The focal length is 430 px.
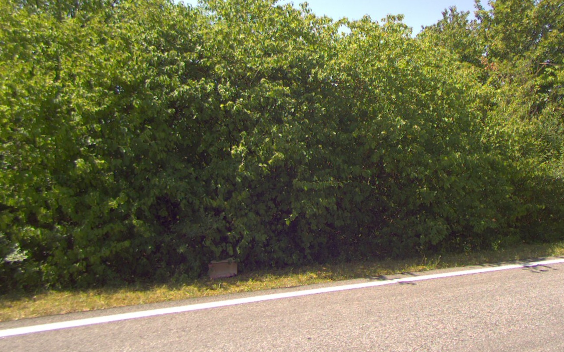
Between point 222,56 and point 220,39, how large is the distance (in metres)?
0.79

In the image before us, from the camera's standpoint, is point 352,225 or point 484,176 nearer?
point 352,225

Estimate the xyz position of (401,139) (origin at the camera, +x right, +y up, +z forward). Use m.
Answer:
(2.32, 0.68, 8.23)

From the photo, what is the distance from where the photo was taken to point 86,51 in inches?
235

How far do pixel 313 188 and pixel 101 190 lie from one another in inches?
120

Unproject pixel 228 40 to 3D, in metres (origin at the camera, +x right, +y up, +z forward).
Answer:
(-0.72, 1.78, 5.82)

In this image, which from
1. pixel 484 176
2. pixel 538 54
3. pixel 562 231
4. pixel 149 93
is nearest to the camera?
pixel 149 93

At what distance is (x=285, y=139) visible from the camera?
6409 millimetres

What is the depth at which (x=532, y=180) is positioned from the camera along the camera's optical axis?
31.0ft

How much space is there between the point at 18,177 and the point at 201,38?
9.28 feet

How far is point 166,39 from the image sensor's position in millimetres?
6619

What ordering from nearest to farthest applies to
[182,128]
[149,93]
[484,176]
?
1. [149,93]
2. [182,128]
3. [484,176]

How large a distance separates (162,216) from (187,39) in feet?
9.21

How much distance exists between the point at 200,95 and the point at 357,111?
8.71ft

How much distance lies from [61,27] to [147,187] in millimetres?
2688

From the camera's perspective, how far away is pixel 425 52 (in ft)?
27.2

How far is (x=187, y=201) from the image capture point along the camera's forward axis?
627cm

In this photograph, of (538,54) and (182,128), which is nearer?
(182,128)

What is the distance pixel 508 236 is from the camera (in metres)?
9.13

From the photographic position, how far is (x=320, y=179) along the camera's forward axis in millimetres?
6258

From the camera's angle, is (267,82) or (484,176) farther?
(484,176)

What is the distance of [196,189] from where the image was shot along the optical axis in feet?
20.4

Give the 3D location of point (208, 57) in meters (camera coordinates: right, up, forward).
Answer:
(-1.14, 1.78, 6.69)
